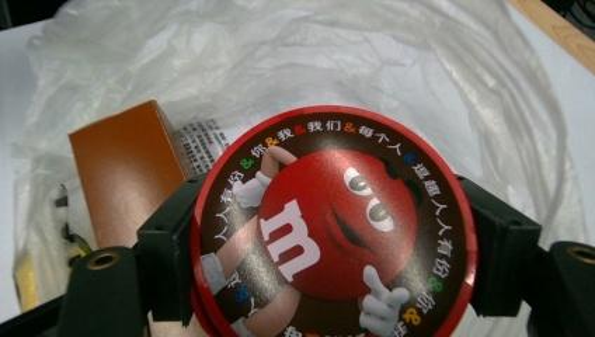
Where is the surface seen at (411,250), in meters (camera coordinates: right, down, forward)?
(0.027, 0.019, 0.071)

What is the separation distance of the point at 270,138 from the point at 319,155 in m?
0.014

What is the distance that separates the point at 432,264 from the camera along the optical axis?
70mm

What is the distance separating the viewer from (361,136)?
0.081 metres

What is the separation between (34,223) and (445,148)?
250mm

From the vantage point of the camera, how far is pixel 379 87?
0.711 feet

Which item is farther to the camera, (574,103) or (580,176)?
(574,103)

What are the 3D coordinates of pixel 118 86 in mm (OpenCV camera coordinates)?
(-107, -49, 182)

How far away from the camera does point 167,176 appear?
0.497 feet

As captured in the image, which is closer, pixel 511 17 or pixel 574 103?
pixel 574 103

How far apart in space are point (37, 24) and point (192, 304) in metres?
0.330

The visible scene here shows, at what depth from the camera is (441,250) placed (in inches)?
2.78

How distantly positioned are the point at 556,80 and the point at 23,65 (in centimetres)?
44.2

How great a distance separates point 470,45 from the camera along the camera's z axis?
0.113 metres

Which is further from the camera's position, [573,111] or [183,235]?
[573,111]

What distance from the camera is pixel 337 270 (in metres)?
0.071

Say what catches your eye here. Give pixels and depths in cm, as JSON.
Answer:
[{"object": "round candy tub", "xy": [336, 243], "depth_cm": 7.3}]

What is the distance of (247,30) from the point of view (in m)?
0.172
